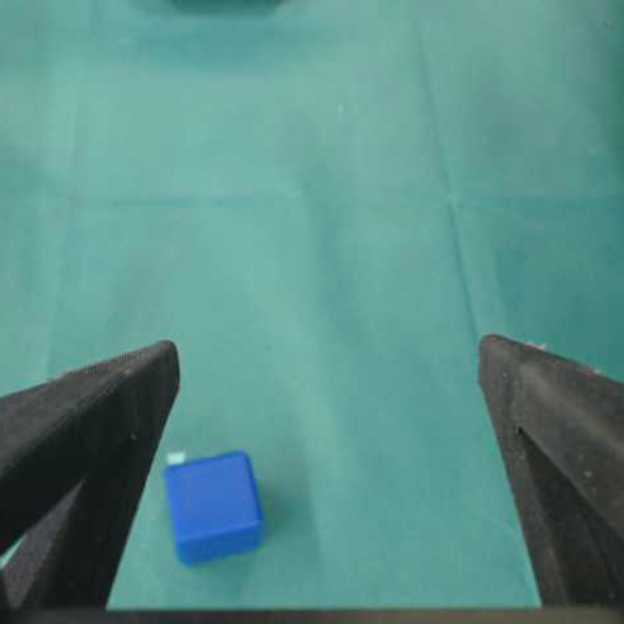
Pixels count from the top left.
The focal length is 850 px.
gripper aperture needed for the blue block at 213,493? 3.9 cm
